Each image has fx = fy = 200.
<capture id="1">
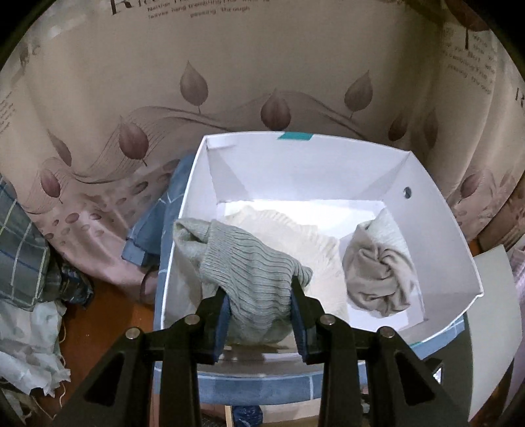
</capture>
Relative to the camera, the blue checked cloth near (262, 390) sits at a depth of 155 mm.
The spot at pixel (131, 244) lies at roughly 392 mm from the camera.
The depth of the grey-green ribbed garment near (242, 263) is 113 mm.
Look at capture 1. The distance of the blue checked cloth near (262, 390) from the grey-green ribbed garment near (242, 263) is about 153 mm.
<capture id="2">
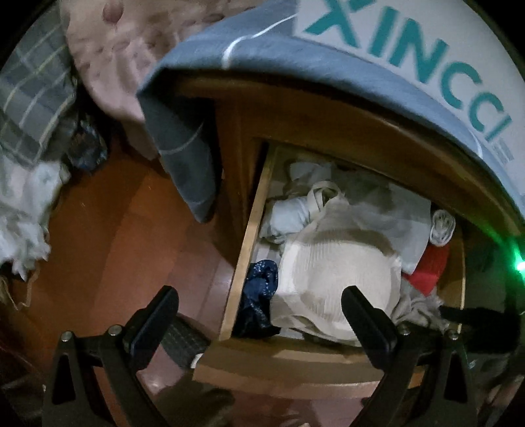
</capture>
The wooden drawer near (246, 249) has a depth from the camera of 197 mm.
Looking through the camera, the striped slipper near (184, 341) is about 376 mm away.
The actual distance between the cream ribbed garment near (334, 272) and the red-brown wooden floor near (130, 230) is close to 572 mm.
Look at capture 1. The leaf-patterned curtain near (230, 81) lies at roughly 274 mm from the camera.
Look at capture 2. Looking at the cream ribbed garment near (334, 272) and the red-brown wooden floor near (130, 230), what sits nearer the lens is the cream ribbed garment.
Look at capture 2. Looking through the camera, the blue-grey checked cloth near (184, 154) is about 148 mm away.
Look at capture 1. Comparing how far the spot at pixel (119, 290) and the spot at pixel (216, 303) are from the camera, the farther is the spot at pixel (119, 290).
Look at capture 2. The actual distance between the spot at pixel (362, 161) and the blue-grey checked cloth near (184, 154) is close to 139 mm.
